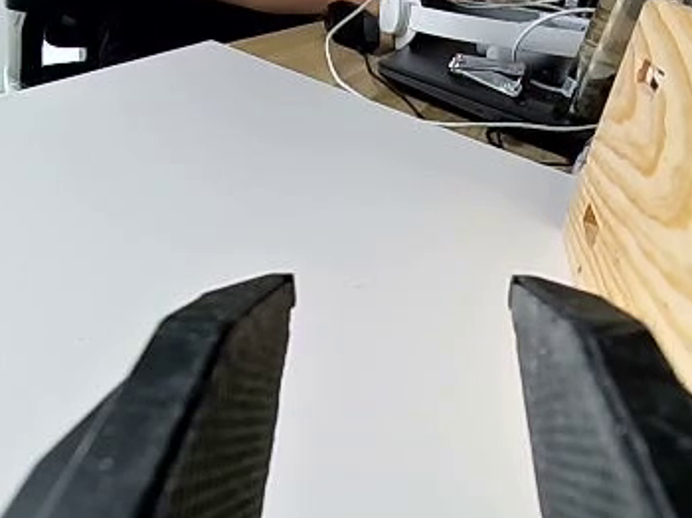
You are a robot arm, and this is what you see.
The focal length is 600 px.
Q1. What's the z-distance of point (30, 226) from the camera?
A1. roughly 0.277 meters

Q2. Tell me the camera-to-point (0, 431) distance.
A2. roughly 0.186 meters

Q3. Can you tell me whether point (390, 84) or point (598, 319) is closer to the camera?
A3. point (598, 319)

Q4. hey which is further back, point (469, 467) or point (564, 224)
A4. point (564, 224)

